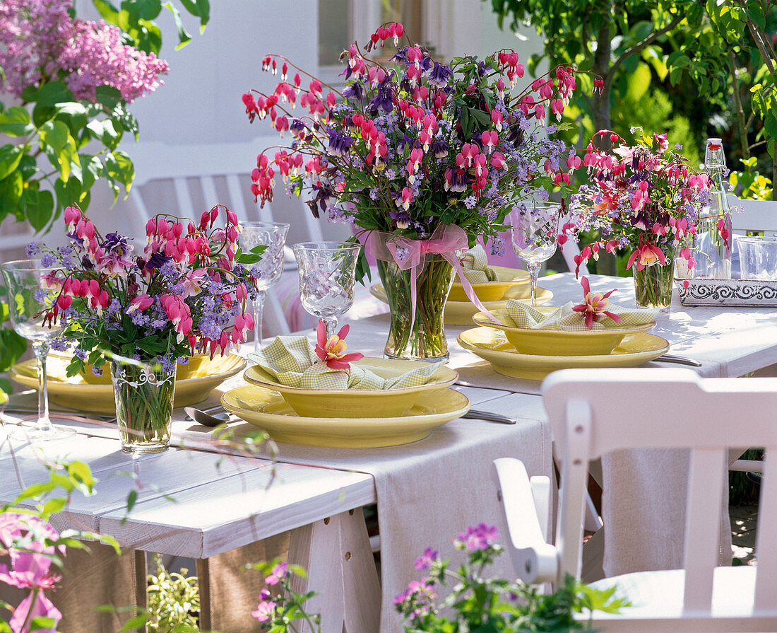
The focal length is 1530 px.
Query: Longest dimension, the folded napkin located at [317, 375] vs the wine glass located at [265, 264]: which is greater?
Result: folded napkin
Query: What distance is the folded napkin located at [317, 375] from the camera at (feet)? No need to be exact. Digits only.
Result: 6
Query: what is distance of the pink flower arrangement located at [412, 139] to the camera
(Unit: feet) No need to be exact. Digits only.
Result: 6
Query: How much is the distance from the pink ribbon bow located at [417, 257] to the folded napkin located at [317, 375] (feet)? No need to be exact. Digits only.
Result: 1
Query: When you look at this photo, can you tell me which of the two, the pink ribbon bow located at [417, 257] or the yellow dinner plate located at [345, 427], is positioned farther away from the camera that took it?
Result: pink ribbon bow
